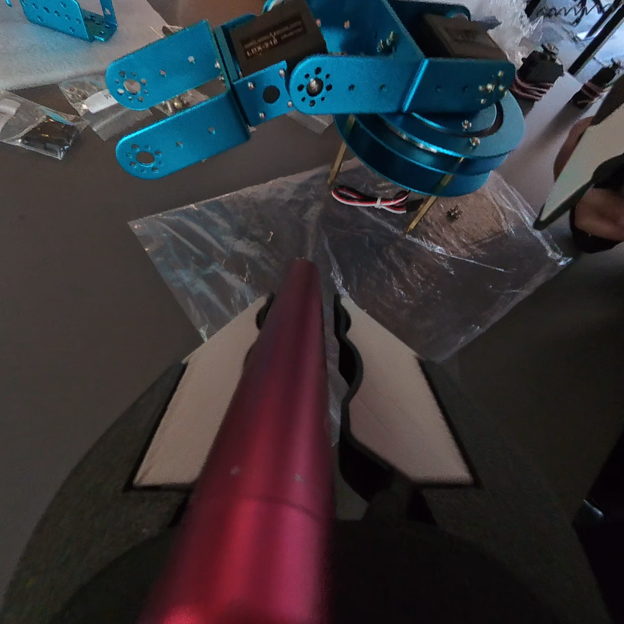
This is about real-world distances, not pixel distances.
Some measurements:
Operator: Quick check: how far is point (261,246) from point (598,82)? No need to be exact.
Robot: It's about 49 cm.
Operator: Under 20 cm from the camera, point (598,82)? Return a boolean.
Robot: false
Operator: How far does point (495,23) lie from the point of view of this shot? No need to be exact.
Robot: Close to 38 cm.
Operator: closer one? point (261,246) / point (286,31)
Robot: I'd say point (286,31).
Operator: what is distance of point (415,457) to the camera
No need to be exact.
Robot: The camera is 7 cm from point (415,457).
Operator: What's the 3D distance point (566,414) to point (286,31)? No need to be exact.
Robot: They're about 28 cm apart.
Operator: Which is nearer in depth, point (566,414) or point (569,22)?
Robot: I'd say point (566,414).
